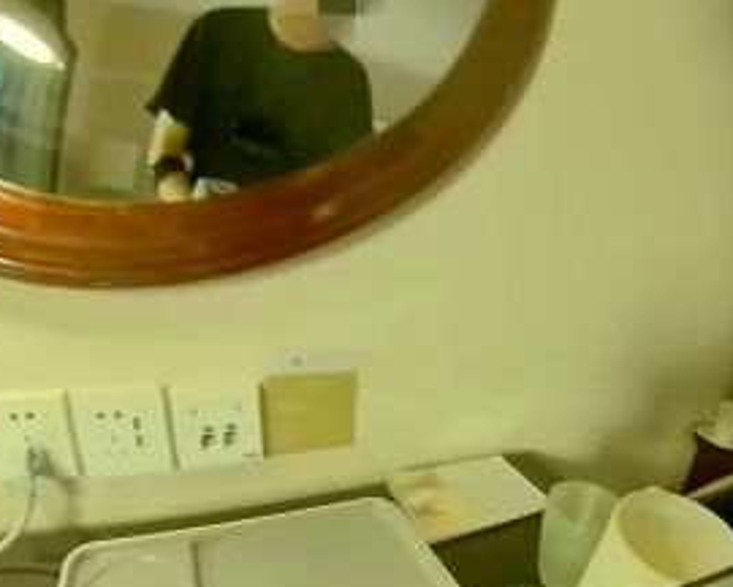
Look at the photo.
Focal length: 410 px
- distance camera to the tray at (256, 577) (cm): 31.9
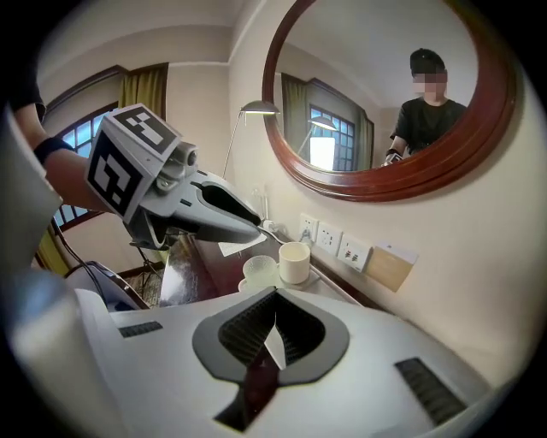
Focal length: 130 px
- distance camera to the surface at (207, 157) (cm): 105.3
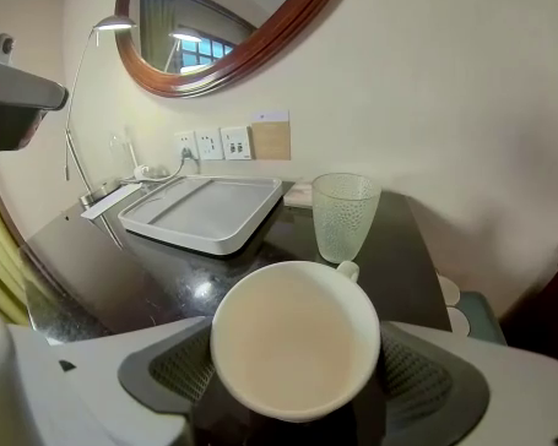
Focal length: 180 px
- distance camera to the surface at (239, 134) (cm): 45.9
